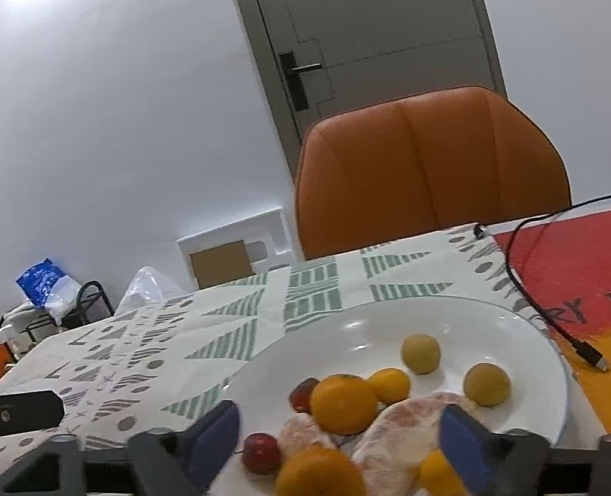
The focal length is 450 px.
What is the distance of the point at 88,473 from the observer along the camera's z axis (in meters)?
0.07

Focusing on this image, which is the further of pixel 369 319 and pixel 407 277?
pixel 407 277

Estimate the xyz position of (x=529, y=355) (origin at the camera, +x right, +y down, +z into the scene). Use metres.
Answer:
(0.128, 0.059, 0.228)

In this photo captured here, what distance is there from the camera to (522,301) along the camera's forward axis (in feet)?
1.02

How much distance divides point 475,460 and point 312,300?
1.169 ft

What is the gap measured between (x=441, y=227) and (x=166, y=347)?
0.54m

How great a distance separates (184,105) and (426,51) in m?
0.95

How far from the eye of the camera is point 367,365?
0.31 metres

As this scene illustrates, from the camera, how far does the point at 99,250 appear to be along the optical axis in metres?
1.93

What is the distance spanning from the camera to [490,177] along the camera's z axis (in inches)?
29.65

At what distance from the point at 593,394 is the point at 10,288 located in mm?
2525

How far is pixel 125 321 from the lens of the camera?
57.6 cm

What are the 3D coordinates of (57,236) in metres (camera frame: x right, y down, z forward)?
(-1.189, -0.089, 1.916)

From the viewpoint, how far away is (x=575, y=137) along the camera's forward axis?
1122 millimetres

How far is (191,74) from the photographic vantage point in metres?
1.65

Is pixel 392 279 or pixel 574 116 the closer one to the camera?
pixel 392 279

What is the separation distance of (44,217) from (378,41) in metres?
1.67

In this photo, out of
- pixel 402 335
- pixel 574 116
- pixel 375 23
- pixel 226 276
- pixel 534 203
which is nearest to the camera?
pixel 402 335

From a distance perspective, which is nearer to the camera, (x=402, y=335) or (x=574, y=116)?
(x=402, y=335)

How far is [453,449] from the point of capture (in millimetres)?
110

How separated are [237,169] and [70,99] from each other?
0.84 m

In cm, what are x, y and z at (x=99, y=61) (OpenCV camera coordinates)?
(-87.6, -80.9, 164.5)

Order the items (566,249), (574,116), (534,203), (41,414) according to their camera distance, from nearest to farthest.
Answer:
(41,414), (566,249), (534,203), (574,116)
